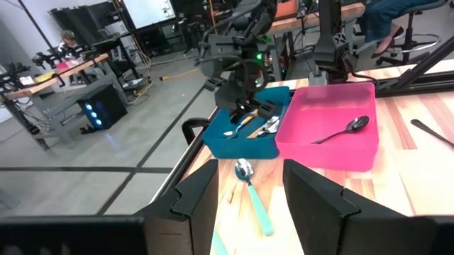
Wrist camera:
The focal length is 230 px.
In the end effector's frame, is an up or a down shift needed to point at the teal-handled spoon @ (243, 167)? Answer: down
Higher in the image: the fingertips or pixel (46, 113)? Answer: pixel (46, 113)
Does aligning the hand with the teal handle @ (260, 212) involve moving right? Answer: yes
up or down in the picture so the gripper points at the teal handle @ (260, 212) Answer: down
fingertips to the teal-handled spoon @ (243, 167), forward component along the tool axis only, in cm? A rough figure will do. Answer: 35 cm
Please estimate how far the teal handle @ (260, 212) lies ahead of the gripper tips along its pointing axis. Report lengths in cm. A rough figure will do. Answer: 24 cm
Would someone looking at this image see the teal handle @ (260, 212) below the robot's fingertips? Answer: yes
